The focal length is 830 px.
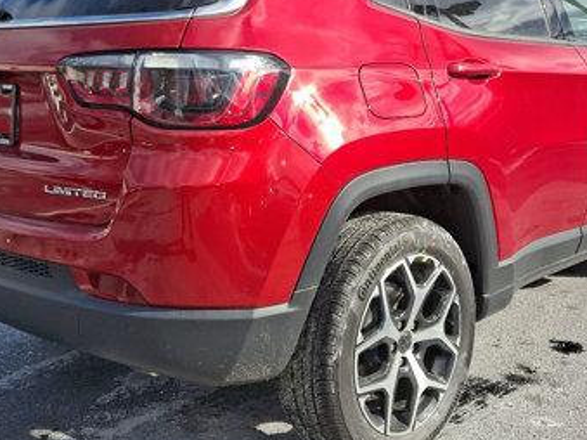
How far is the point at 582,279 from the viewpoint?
4779 mm

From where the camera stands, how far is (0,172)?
2640mm

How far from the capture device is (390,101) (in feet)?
8.46

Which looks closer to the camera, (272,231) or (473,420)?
(272,231)

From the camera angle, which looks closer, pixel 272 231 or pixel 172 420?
pixel 272 231

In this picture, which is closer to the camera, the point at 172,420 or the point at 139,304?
the point at 139,304

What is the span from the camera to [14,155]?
261 centimetres

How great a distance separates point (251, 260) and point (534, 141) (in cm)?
140

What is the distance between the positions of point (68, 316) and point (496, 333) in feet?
7.34

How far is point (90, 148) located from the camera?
237cm

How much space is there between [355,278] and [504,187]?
0.85 metres

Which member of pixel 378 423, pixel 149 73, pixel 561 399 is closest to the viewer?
pixel 149 73

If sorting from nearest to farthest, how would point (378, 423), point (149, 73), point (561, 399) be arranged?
point (149, 73)
point (378, 423)
point (561, 399)

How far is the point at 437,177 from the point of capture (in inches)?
108

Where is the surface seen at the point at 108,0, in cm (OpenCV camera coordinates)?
(-56, -67, 249)

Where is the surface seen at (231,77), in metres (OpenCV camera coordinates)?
(-0.17, -0.39, 2.24)

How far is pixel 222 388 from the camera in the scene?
3.45 meters

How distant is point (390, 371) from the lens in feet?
8.98

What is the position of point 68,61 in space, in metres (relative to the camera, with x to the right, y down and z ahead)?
(-0.65, -0.46, 2.38)

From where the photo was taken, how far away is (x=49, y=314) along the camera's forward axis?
250 centimetres

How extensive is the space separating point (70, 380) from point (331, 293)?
148 cm

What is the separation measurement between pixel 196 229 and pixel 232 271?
158 mm

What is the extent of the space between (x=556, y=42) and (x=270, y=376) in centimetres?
192
